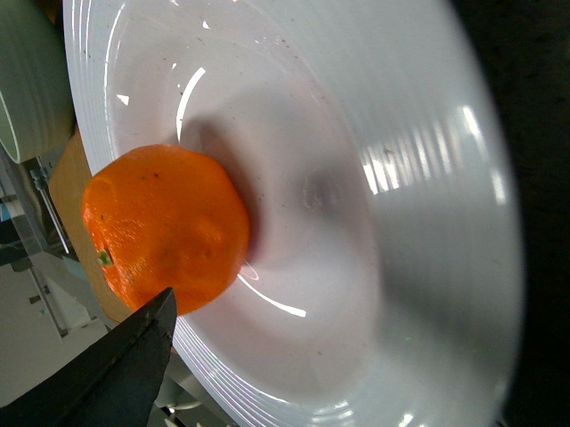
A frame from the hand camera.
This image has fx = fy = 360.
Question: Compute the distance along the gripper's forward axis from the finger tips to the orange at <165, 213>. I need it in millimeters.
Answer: Still 38 mm.

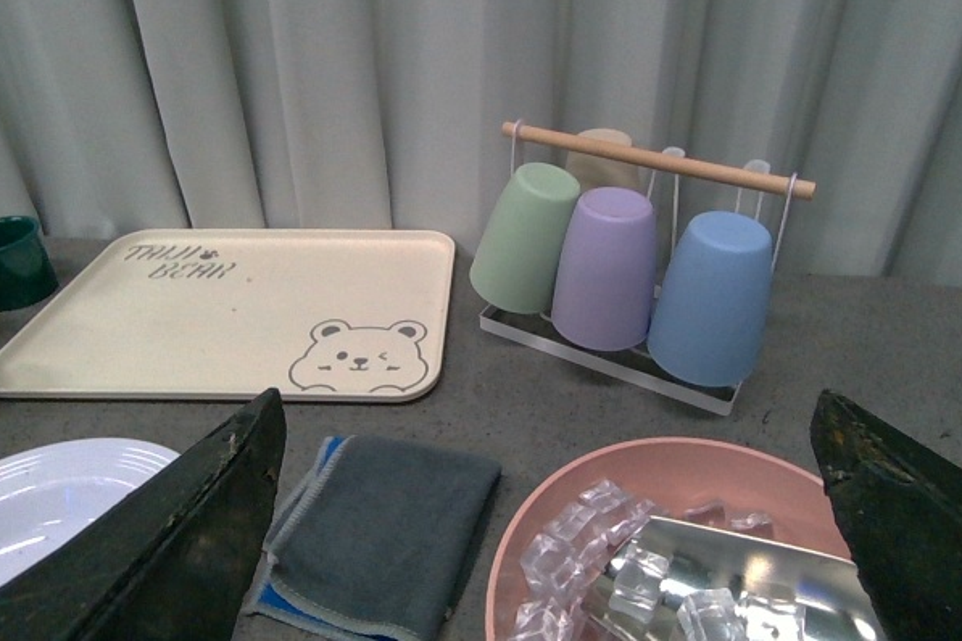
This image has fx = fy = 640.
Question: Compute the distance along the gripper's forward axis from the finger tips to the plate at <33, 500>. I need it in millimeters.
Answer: Still 193 mm.

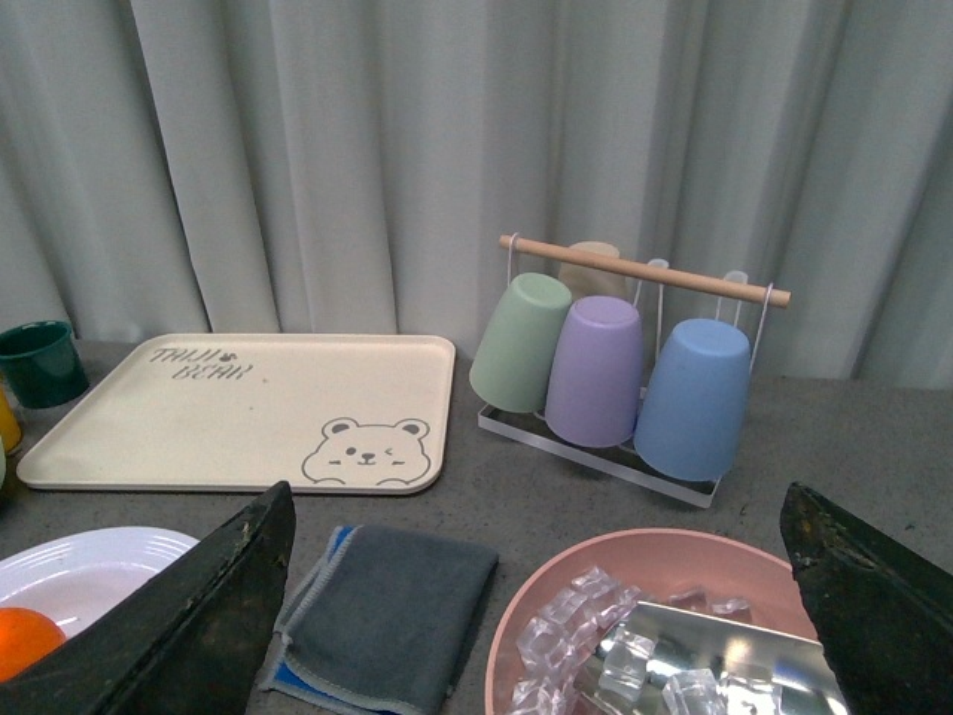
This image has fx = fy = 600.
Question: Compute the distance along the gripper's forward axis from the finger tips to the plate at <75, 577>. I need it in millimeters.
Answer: Still 198 mm.

